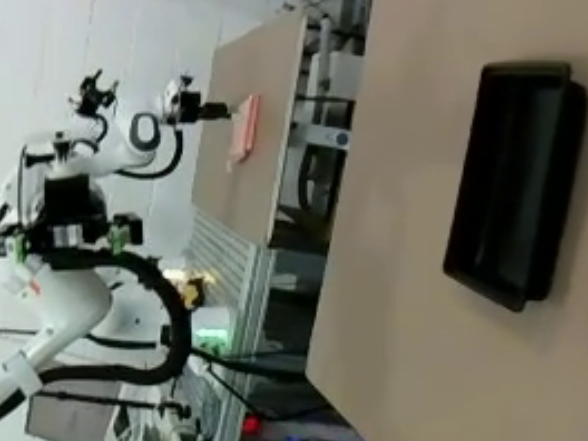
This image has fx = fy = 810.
Q1. Which is closer to the camera if you compare the spot at pixel (x=306, y=206) and the spot at pixel (x=321, y=317)? Return JSON.
A1. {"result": "spot at pixel (x=321, y=317)"}

Q2. From the camera's point of view, is the spot at pixel (x=482, y=348) or the spot at pixel (x=417, y=45) farther away? Return JSON.
A2. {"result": "spot at pixel (x=417, y=45)"}

Q3. Are the camera and the spot at pixel (x=221, y=56) separated by more than 140 cm? Return JSON.
A3. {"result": true}

Q4. If I'm looking through this camera, how far away is the spot at pixel (x=234, y=192)? (Unit: cm) Return JSON.
A4. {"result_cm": 232}

